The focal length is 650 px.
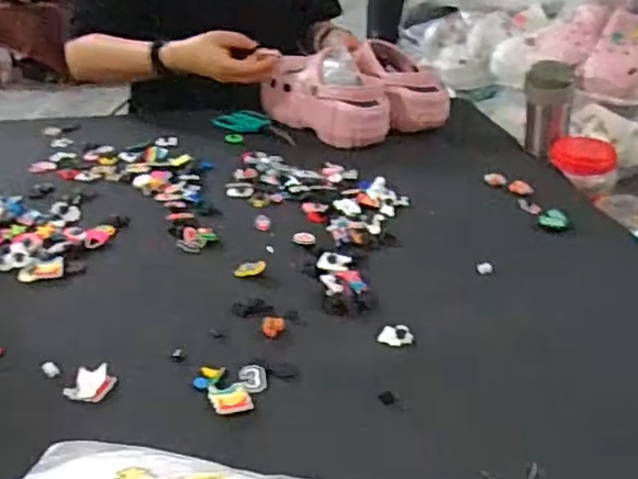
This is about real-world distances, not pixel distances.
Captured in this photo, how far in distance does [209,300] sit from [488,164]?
465 millimetres

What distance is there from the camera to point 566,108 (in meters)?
0.933

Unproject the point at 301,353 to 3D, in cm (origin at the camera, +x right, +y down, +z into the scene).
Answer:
(-1.5, 10.0, 57.1)

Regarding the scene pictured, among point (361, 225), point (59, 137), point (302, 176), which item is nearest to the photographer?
point (361, 225)

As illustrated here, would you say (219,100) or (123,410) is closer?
(123,410)

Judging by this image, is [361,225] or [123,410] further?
[361,225]

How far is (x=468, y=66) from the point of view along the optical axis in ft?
4.829

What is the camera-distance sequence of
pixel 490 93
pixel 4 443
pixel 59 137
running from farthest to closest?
pixel 490 93
pixel 59 137
pixel 4 443

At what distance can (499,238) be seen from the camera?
742 millimetres

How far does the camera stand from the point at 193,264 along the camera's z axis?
68.1 centimetres

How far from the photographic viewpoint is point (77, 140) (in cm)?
94.3

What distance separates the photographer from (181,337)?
58.0cm

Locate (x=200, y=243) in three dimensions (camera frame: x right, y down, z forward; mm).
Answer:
(-130, 4, 712)

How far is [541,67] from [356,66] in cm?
27.0

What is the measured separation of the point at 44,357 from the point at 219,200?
30.7 centimetres

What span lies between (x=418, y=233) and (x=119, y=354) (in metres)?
0.361

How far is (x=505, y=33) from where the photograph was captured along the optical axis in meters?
1.371

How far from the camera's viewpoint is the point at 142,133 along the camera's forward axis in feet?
3.199

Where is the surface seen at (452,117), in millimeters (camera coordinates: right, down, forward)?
(224, -205, 1083)

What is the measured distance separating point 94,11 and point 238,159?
92.4 centimetres

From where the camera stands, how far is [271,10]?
134.0 cm

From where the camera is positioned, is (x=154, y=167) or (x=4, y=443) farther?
(x=154, y=167)

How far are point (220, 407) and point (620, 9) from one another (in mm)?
1057
